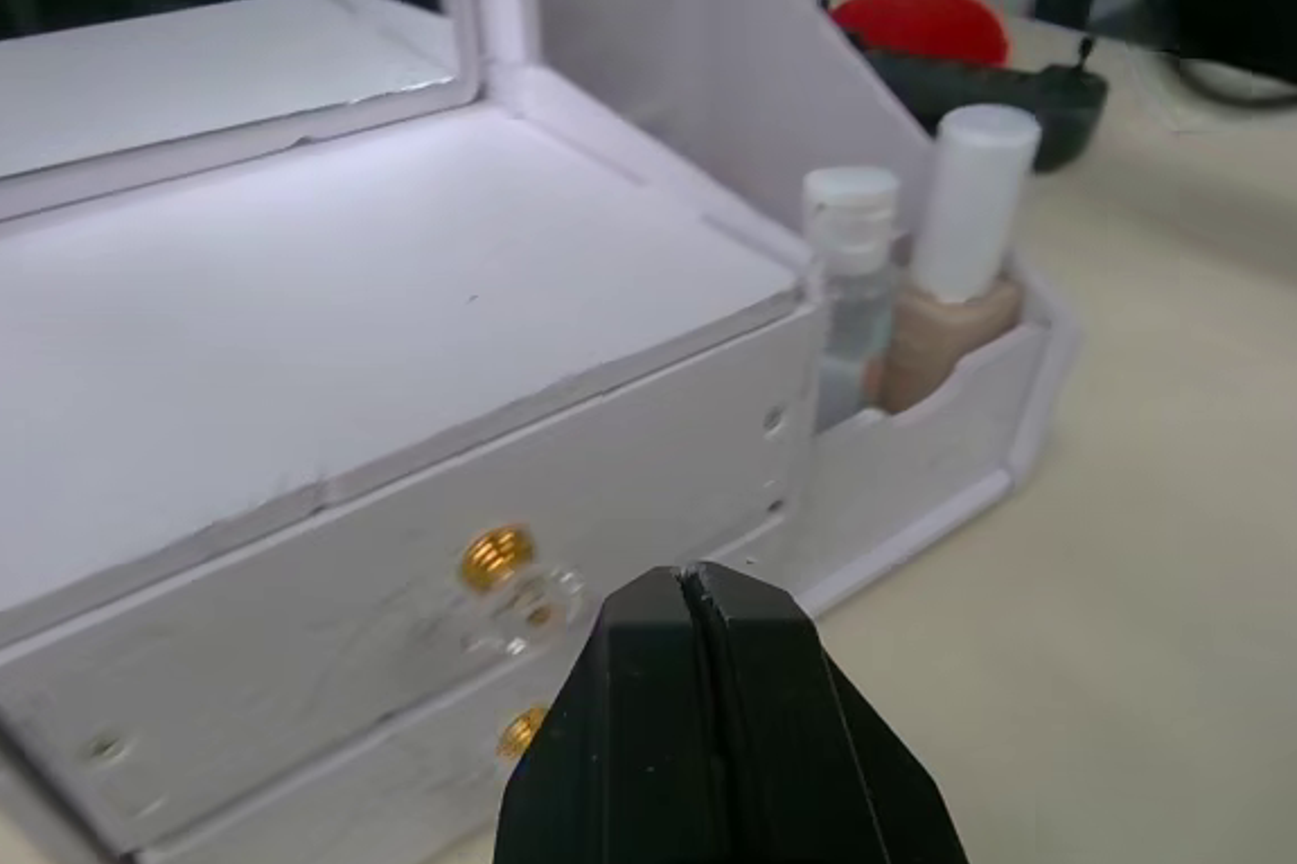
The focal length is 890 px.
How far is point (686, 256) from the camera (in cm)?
17.9
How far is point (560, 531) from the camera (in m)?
0.165
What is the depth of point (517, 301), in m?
0.170
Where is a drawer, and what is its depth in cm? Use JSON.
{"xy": [199, 686], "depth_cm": 13.7}
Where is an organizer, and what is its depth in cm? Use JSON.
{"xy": [183, 567], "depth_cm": 12.5}
